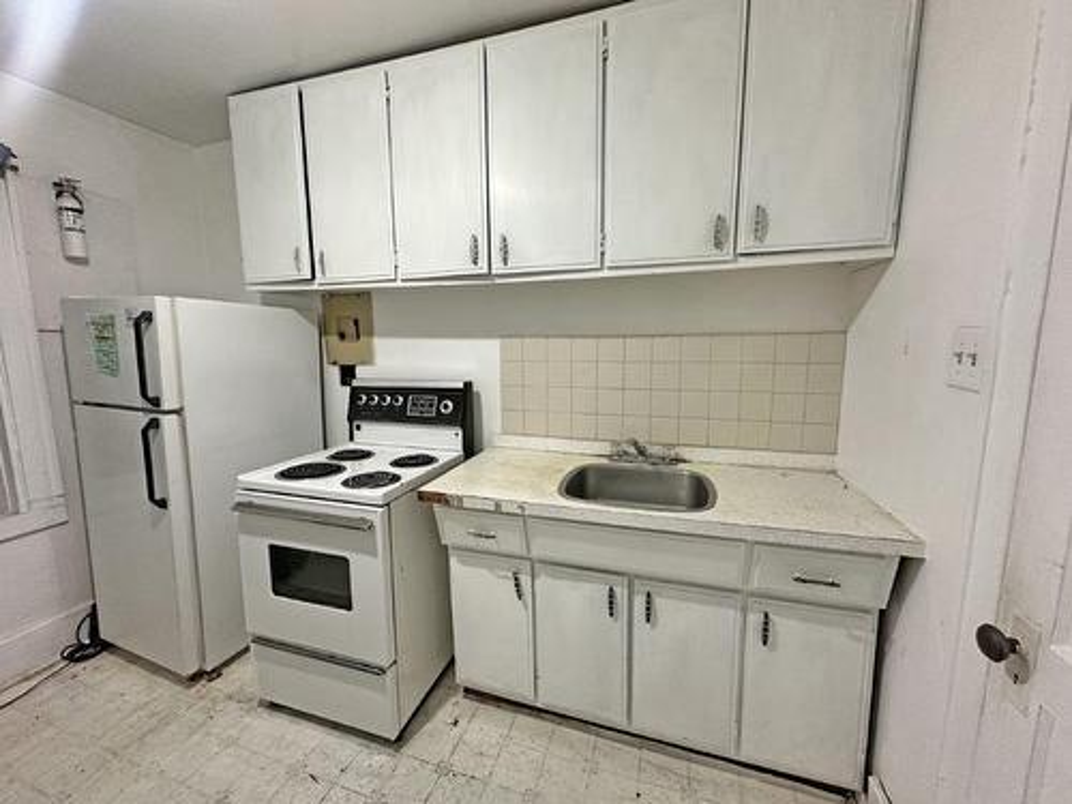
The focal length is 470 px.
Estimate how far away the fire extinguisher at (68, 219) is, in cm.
201.0
